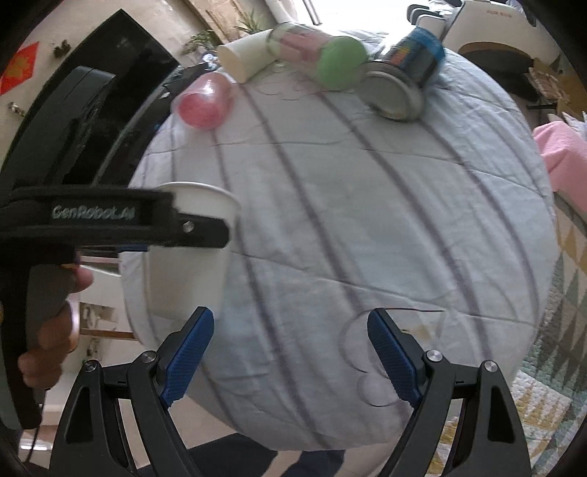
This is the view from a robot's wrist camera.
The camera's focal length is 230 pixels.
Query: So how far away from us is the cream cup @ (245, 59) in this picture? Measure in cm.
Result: 20.9 centimeters
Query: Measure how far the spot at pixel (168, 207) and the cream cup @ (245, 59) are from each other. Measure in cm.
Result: 26.5 centimeters
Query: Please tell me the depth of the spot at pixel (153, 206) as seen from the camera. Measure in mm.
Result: 76 millimeters
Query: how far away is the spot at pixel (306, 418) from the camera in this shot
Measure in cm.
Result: 12.2 centimeters
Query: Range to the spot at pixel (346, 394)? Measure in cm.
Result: 11.8 centimeters
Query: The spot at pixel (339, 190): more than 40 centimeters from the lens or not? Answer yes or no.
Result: no
